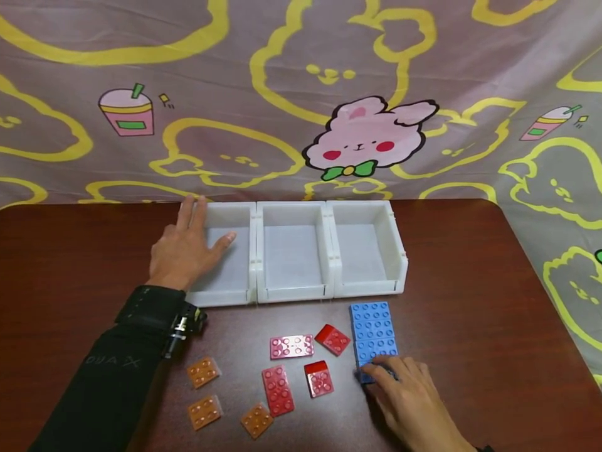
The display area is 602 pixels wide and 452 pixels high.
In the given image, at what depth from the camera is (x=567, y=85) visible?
1.264 ft

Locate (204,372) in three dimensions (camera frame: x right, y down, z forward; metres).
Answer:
(-0.132, 0.223, 0.426)

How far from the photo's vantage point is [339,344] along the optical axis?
18.14 inches

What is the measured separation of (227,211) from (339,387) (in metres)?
0.362

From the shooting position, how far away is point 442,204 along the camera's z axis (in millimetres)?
665

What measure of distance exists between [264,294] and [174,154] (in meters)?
0.271

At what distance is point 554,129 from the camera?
1.552 ft

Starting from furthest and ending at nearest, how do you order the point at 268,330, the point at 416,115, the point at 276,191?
the point at 276,191 > the point at 268,330 > the point at 416,115

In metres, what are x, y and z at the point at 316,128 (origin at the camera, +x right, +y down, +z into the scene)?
(0.022, -0.150, 0.419)

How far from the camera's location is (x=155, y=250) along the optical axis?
0.443 metres

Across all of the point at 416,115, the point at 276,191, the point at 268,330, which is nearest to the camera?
the point at 416,115

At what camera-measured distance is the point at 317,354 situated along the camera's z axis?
1.517 ft

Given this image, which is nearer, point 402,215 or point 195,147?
point 195,147

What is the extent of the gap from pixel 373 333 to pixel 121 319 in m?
0.343

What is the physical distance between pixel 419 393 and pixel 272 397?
19.6 cm

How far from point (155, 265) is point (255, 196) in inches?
9.65

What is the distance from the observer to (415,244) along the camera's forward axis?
59.7 centimetres

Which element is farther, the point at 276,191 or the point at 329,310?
the point at 276,191

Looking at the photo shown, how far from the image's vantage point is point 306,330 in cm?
47.4

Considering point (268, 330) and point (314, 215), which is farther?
point (314, 215)

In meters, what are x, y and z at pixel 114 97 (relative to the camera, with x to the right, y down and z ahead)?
(-0.212, -0.163, 0.363)

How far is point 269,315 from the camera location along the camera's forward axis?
49.0 cm

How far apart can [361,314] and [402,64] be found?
394 millimetres
